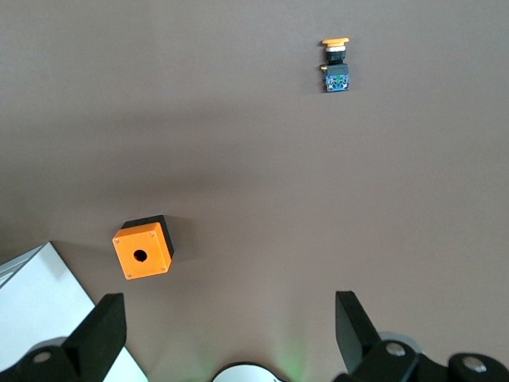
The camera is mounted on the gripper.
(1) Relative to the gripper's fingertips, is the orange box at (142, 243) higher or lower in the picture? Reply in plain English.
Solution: The orange box at (142, 243) is higher in the picture.
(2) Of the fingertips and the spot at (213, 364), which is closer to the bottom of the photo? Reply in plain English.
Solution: The spot at (213, 364) is closer to the bottom edge than the fingertips.
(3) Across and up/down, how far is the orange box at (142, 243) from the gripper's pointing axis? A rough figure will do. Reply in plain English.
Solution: The gripper should go 16 cm to the left and 11 cm down.
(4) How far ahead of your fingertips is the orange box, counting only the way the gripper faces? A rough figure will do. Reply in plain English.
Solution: 40 cm in the pointing direction.
